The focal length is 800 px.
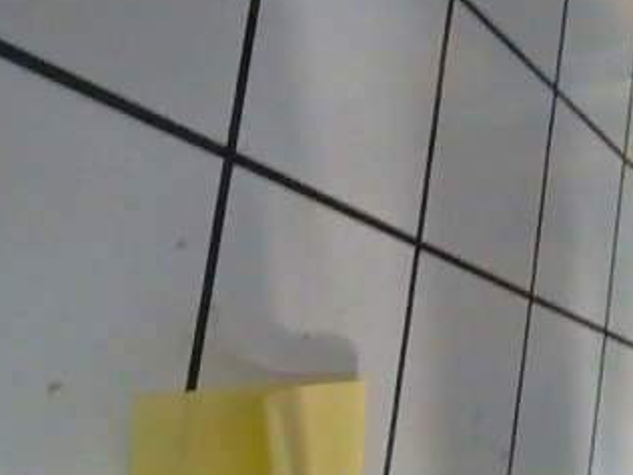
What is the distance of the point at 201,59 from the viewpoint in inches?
8.34

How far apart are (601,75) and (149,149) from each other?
31.1 centimetres

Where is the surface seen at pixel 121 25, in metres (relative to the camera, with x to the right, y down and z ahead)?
(-0.047, -0.051, 0.192)

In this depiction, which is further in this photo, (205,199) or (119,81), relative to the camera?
(205,199)

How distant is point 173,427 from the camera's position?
0.659ft

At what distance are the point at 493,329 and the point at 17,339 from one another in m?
0.223

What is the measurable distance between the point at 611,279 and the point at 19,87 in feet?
1.199

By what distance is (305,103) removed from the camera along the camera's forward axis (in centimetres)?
24.5

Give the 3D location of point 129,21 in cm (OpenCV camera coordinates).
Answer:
(-4.5, -5.2, 19.4)

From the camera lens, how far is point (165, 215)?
7.92 inches

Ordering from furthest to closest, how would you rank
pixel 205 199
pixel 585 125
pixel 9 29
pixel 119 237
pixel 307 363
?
pixel 585 125
pixel 307 363
pixel 205 199
pixel 119 237
pixel 9 29

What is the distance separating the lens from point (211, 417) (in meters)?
0.211

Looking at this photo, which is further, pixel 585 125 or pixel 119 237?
pixel 585 125

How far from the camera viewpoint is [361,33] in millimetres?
268

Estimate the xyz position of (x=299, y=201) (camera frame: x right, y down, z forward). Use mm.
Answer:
(-5, -10, 242)

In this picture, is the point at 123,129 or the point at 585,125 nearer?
the point at 123,129

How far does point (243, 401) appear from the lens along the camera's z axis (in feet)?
0.724

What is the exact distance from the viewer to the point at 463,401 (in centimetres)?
32.0

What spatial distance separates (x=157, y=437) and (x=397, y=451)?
0.114m

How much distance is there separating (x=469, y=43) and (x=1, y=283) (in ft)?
0.726

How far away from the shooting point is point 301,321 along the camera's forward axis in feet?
0.793

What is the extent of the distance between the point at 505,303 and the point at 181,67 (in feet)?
0.649

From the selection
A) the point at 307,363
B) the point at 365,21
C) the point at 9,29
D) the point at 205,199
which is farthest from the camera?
the point at 365,21
